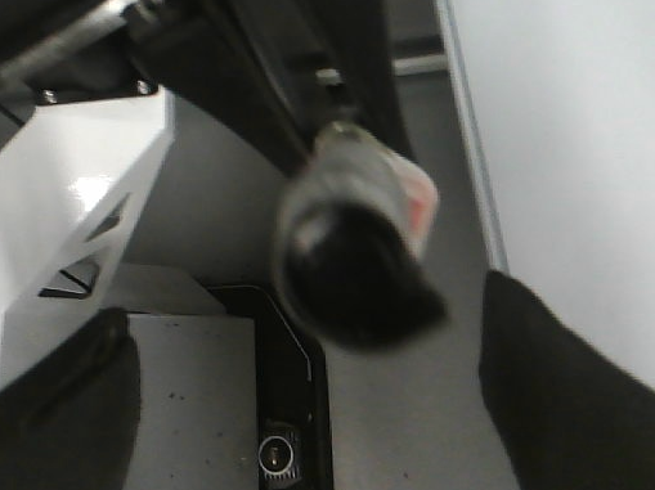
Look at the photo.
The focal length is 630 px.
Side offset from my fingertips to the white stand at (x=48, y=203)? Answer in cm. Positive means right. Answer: -20
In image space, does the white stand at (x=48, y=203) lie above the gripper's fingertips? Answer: yes
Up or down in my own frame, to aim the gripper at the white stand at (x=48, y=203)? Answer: down
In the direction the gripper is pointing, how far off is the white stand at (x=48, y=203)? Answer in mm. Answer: 360
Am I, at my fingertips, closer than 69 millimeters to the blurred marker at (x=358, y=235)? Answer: yes
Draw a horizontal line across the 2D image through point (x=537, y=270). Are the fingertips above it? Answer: no
